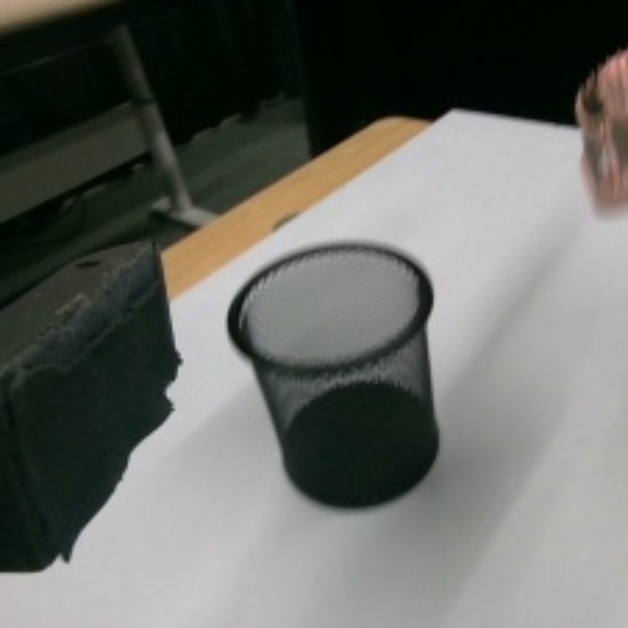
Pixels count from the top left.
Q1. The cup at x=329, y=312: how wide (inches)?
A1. My estimate is 2.9 inches.

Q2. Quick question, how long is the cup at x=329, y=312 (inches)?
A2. It comes to about 5.0 inches.

